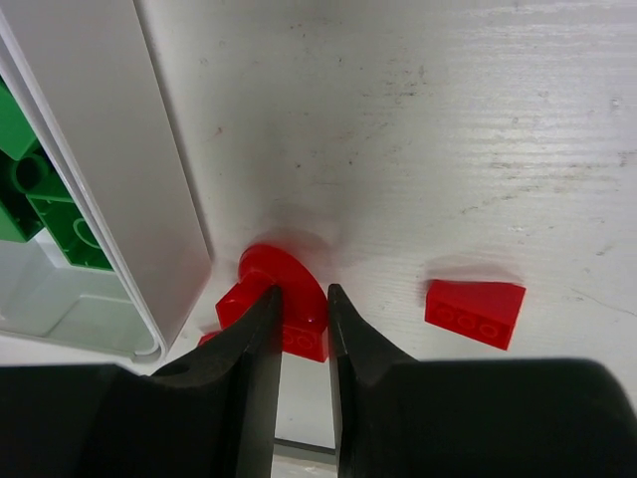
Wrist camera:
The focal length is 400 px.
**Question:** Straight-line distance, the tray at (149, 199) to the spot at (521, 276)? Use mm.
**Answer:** 131

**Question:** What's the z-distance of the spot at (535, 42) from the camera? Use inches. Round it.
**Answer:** 4

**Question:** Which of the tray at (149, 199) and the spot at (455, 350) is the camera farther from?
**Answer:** spot at (455, 350)

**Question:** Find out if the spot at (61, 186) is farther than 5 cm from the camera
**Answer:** Yes

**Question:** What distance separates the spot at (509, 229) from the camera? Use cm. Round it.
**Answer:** 13

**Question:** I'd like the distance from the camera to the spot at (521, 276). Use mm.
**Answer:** 144

